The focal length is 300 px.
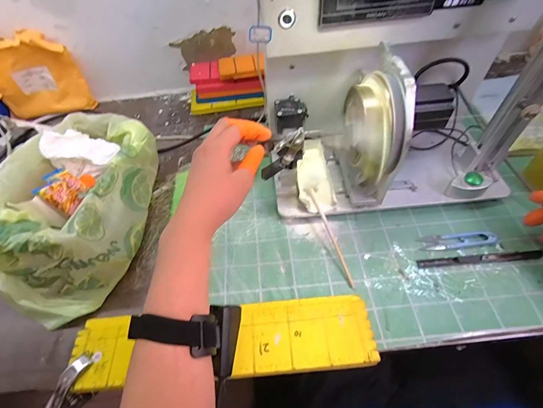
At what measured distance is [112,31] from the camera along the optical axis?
0.605m

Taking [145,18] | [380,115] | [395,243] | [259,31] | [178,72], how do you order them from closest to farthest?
[380,115] → [259,31] → [395,243] → [145,18] → [178,72]

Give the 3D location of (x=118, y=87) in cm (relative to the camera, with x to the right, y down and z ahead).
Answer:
(-35.7, -27.1, 69.2)

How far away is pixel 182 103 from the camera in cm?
68.0

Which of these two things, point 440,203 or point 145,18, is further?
point 145,18

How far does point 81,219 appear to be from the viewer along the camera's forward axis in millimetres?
356

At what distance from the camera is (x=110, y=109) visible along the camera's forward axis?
684 millimetres

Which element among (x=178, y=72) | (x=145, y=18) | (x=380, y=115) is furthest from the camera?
(x=178, y=72)

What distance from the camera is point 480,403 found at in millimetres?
393

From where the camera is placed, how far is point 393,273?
420 mm

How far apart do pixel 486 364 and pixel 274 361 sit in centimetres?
29.2

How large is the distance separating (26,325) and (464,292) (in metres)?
0.585

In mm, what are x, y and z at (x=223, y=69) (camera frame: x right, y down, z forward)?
(-100, -275, 619)

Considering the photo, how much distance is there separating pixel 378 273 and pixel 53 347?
436 mm

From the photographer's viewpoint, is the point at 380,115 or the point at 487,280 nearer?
the point at 380,115

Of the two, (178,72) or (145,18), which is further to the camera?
(178,72)

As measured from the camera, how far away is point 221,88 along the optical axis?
63.7 centimetres

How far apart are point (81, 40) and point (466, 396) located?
884 mm

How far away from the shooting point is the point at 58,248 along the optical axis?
1.141ft

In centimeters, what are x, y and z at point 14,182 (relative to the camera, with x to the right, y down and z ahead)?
(-34.5, -2.9, 39.5)

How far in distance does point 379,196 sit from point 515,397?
0.976 ft

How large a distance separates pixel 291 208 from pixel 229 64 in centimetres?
35.7

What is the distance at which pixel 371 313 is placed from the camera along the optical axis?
38.9 centimetres
